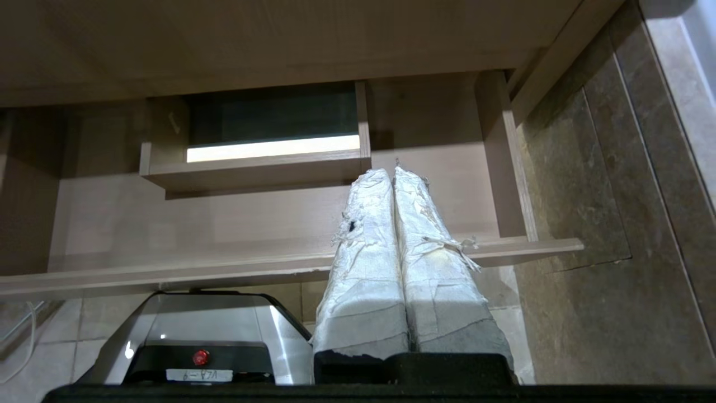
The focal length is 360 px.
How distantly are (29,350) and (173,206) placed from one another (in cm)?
58.7

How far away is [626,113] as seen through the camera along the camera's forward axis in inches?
20.44

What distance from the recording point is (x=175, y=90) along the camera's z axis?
0.614 m

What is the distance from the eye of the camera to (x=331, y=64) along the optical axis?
22.39 inches

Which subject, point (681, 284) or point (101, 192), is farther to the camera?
point (101, 192)

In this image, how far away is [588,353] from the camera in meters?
0.652

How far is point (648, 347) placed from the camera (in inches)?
19.97

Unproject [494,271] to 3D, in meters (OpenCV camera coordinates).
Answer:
(0.359, 0.182, 0.949)

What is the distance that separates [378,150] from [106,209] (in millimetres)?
581

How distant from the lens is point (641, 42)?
483 mm

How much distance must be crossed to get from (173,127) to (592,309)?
88.0 centimetres

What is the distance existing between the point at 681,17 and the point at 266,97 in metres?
0.737

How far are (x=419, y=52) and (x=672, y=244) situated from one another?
0.435 metres

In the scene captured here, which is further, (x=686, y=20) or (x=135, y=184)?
(x=135, y=184)

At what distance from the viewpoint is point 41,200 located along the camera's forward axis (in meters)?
0.715

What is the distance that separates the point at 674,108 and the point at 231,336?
2.563 ft

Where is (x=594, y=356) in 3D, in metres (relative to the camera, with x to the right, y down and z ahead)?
(0.422, 0.276, 0.634)

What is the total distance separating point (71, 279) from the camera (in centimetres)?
55.3

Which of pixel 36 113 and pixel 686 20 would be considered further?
pixel 36 113

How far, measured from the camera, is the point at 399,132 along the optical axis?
0.784 m

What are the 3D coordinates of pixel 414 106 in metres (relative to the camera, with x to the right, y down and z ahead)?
(0.123, -0.214, 0.797)
